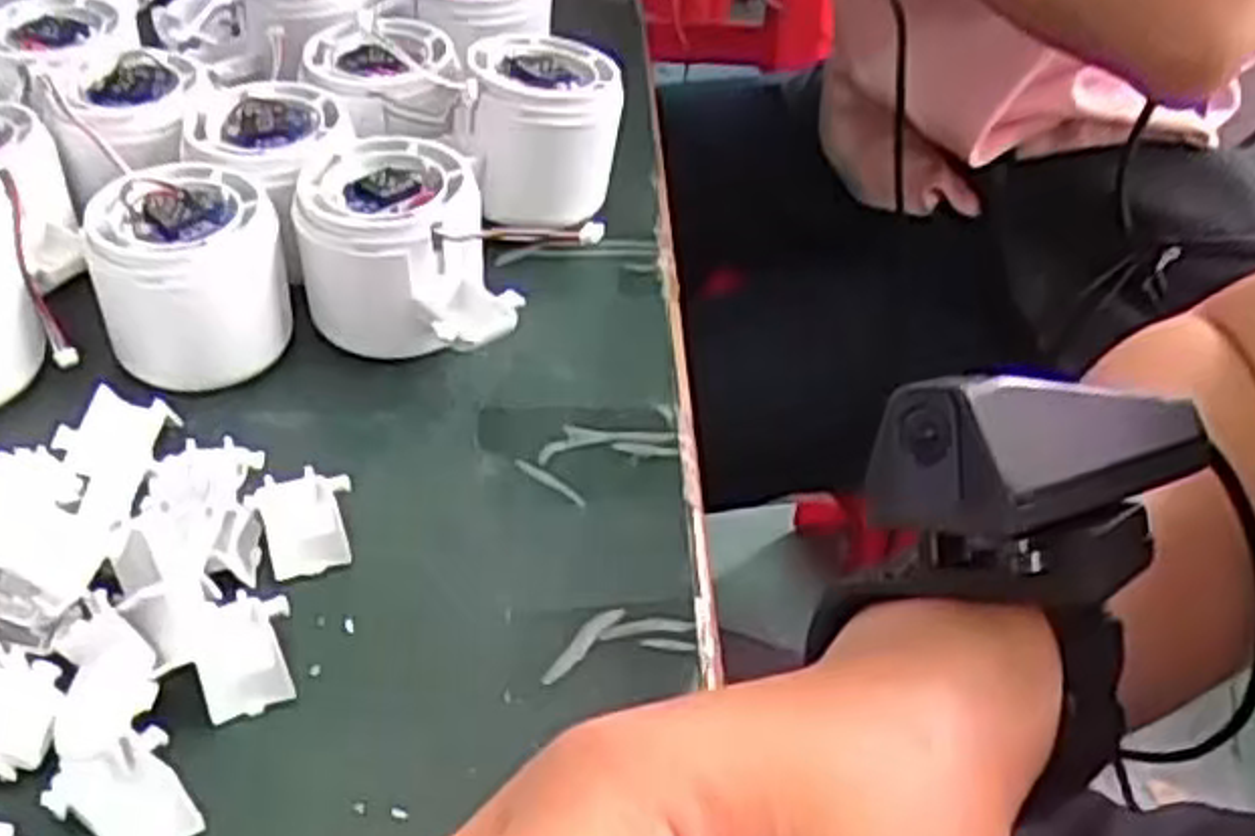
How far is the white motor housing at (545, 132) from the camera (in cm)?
46.6
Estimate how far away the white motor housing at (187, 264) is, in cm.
40.9
